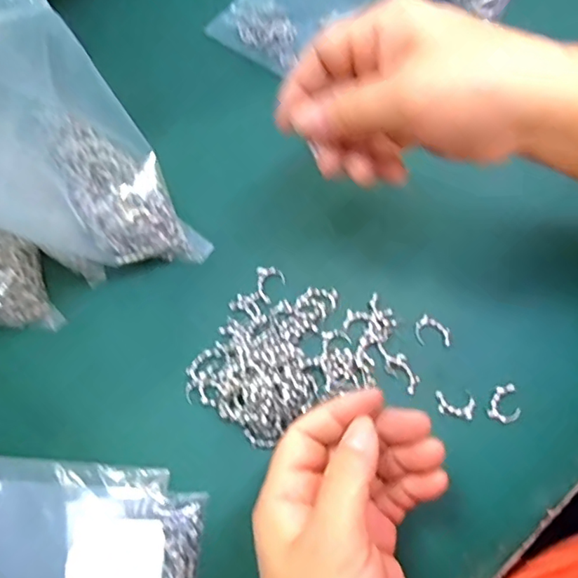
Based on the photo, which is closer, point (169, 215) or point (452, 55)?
point (452, 55)

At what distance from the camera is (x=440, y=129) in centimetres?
23.2

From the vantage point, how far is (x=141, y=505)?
0.280 meters

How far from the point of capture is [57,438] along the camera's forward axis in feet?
0.960

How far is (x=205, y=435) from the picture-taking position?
29.7cm

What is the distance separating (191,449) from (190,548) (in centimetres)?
4.9

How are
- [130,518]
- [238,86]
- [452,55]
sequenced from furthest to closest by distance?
[238,86] → [130,518] → [452,55]

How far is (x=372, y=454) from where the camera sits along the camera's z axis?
8.82 inches

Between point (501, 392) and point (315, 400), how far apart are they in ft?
0.344

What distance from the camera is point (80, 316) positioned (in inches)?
12.64

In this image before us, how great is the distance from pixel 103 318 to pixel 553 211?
0.290 meters

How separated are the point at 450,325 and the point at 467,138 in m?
0.120

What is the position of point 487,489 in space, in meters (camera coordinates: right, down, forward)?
(0.106, 0.107, 0.289)

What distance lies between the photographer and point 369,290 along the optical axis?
322 millimetres

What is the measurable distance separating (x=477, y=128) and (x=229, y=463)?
0.686ft

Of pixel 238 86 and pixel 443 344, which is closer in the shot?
pixel 443 344

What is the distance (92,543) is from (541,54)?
0.307 m

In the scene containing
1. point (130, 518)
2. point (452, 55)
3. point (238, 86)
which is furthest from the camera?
point (238, 86)

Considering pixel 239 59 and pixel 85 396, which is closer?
pixel 85 396

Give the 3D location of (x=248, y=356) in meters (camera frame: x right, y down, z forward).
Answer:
(-0.022, 0.037, 0.297)

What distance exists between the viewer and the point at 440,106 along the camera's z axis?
223mm

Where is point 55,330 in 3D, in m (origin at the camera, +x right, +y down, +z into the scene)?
(-0.137, 0.024, 0.317)

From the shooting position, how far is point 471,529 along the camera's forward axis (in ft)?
0.931
